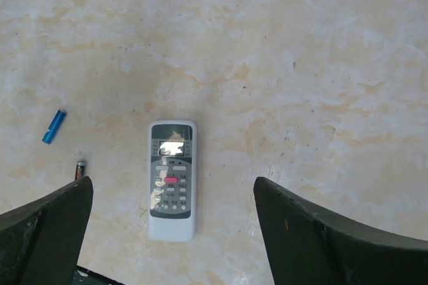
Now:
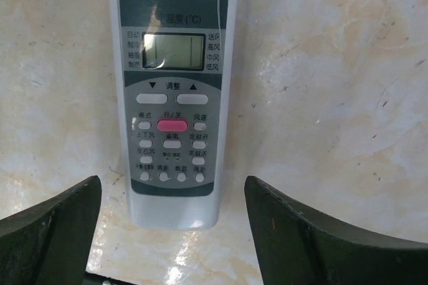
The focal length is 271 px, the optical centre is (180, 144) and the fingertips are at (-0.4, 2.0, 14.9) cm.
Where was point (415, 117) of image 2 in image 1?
[289, 180]
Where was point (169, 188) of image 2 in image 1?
[168, 213]
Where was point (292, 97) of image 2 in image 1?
[227, 170]
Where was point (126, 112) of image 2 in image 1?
[150, 174]
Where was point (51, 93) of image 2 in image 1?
[116, 167]
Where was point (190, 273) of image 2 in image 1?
[181, 283]
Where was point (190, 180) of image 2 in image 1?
[179, 208]
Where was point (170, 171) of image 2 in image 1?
[169, 204]
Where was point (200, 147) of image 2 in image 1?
[183, 191]
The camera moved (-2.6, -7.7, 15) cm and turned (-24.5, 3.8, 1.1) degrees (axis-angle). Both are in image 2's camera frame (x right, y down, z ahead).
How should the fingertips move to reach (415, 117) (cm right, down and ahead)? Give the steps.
In image 1: (289, 180)
Lens distortion: small
With the camera's turn undone = (289, 180) rotated by (24.5, -3.8, -1.1) degrees = (272, 60)
Shift in x = 272 - 415 = -143 px
Pixels from centre = 272 - 180 = 92 px
Depth = (focal length * move right - pixels from centre * move ahead) / shift = (271 * (-2.6) - 92 * 15) / (-143) = (-704.6 - 1380) / (-143) = -2084.6 / (-143) = 14.6 cm
Right of the camera ~ 12.9 cm
Down from the camera ~ -1.4 cm
From the fingertips = (right, down, depth) - fingertips = (12.9, -1.4, 14.6) - (-0.4, 2.0, 14.9) = (13.3, -3.4, -0.3) cm
Between the fingers? no
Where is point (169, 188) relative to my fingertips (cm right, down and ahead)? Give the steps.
In image 1: (168, 213)
Lens distortion: small
With the camera's turn undone = (168, 213) rotated by (24.5, -3.8, -1.1) degrees = (150, 96)
Shift in y = 96 - 188 = -92 px
Pixels from centre = 96 - 144 = -48 px
Depth = (focal length * move down - pixels from centre * move ahead) / shift = (271 * (-7.7) - (-48) * 15) / (-92) = (-2086.7 - (-720)) / (-92) = -1366.7 / (-92) = 14.9 cm
Right of the camera = (x - centre x) * depth / focal length = (169 - 180) * 14.9 / 271 = -0.6 cm
Down from the camera = (y - centre y) * depth / focal length = (188 - 144) * 14.9 / 271 = 2.4 cm
From the fingertips = (right, down, depth) - fingertips = (-0.6, 2.4, 14.9) - (-0.4, 2.0, 14.9) = (-0.2, 0.4, 0.0) cm
Between the fingers? yes
